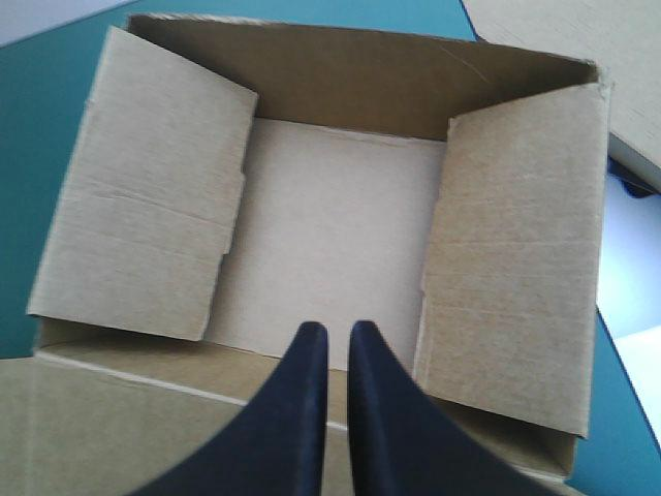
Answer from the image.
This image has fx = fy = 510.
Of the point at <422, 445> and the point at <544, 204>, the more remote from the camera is the point at <544, 204>.
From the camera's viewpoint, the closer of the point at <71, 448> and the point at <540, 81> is the point at <71, 448>.
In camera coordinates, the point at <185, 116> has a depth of 0.32 metres.
